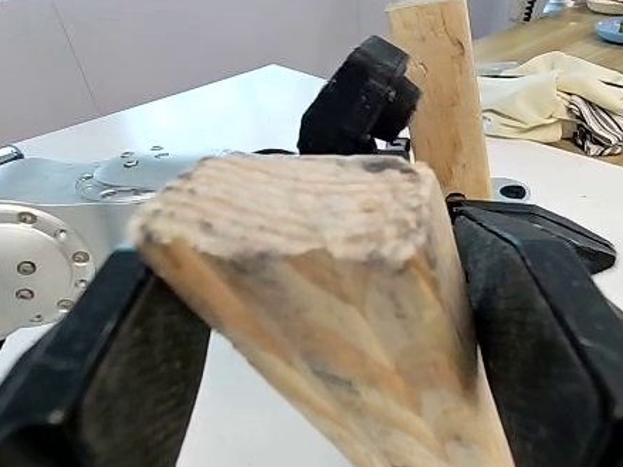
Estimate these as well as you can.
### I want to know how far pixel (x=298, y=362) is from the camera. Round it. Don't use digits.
Three inches

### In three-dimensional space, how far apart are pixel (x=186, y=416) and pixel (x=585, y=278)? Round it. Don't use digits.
Three inches

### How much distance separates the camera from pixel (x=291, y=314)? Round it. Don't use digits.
Three inches

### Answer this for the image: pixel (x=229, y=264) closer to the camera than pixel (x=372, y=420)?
Yes

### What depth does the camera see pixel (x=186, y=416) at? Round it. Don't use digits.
Three inches

